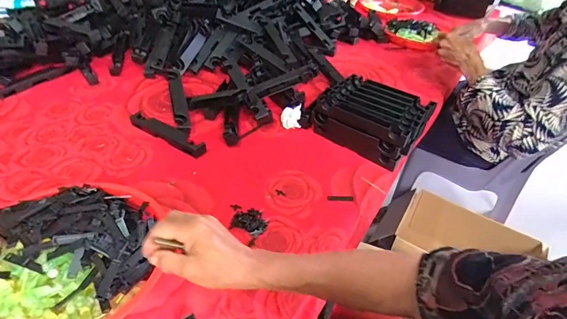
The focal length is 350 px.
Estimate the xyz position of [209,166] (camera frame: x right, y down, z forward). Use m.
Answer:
(-0.145, 0.014, 0.679)

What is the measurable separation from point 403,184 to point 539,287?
95.0cm

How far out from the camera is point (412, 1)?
1475mm

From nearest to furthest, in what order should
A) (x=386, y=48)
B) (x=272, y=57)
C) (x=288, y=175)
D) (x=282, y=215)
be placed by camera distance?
1. (x=282, y=215)
2. (x=288, y=175)
3. (x=272, y=57)
4. (x=386, y=48)

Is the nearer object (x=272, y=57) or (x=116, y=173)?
(x=116, y=173)

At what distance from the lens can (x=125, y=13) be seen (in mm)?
1141

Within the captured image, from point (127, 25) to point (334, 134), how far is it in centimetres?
77.5

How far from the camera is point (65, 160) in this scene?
672 millimetres

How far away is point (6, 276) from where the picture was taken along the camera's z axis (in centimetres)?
38.7

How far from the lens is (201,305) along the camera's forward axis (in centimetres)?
45.4

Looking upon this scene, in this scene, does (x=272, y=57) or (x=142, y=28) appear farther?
(x=142, y=28)

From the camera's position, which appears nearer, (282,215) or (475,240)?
(282,215)

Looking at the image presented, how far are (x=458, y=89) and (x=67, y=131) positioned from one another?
3.455 ft

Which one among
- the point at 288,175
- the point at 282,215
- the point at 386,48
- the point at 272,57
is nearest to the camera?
the point at 282,215

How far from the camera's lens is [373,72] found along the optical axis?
1.083 meters

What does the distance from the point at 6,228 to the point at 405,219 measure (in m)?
1.065

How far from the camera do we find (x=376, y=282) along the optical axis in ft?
1.258

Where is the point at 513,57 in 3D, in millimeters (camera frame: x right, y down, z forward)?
(780, -345, 1181)

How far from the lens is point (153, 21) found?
1002 mm

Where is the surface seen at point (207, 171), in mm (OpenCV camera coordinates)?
(-146, 23, 670)

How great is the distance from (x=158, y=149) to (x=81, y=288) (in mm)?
358

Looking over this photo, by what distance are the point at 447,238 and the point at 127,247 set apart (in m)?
1.041

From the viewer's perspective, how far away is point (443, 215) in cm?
112.2
